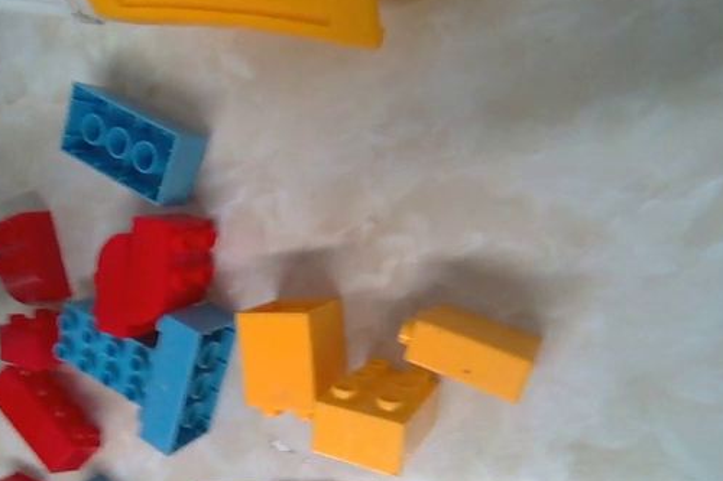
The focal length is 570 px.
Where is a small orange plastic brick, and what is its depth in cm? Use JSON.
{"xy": [457, 343], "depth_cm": 18.2}
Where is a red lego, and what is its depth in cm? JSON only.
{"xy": [33, 400], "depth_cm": 30.0}
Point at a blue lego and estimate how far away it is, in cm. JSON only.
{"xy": [149, 153], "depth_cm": 24.6}
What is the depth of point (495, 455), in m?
0.21
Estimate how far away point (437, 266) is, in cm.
21.2
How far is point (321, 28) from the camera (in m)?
0.18
